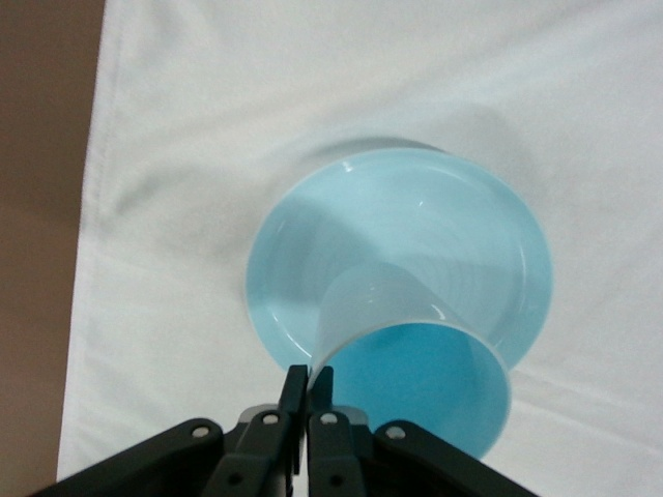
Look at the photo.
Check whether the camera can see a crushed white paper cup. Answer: No
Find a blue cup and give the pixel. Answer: x=415, y=352
